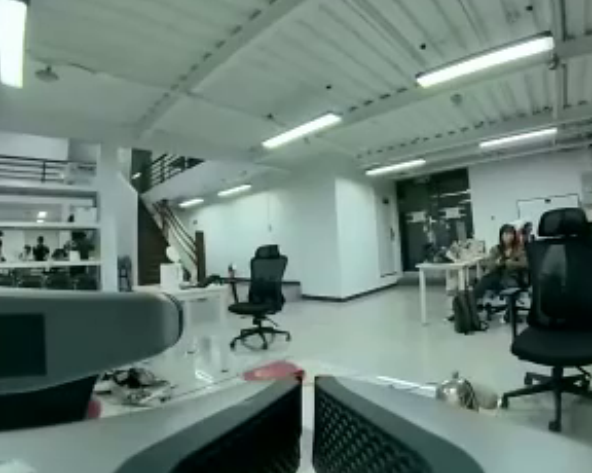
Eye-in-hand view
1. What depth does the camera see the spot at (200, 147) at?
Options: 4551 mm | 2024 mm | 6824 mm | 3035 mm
4551 mm
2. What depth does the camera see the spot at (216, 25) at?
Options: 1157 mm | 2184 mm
2184 mm
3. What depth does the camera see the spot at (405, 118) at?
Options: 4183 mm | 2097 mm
4183 mm
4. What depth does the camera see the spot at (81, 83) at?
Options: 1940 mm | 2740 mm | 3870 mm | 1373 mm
2740 mm
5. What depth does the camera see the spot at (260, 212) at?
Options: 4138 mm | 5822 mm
5822 mm
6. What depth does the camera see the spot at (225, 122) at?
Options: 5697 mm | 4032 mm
4032 mm
